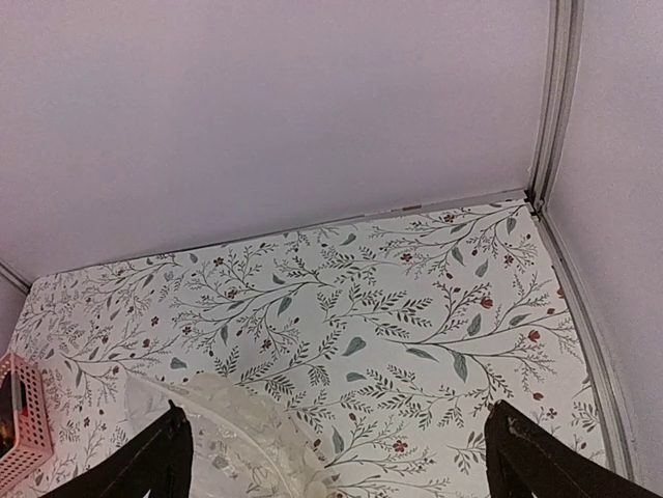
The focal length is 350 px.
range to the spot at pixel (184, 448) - 0.09 metres
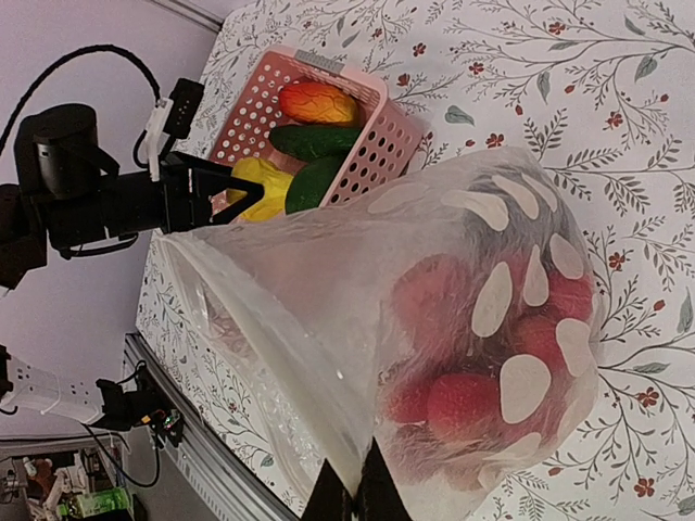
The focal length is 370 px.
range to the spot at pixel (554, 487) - 0.23 metres
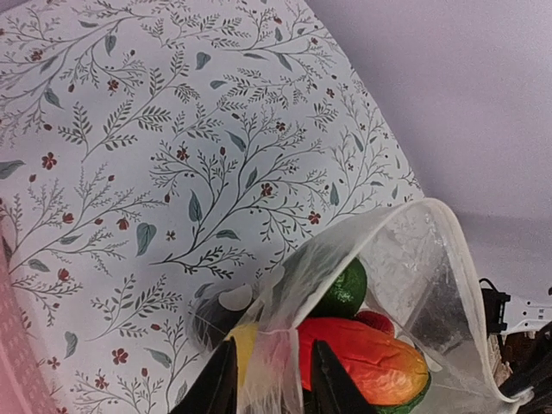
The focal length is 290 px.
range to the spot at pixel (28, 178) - 0.21 metres
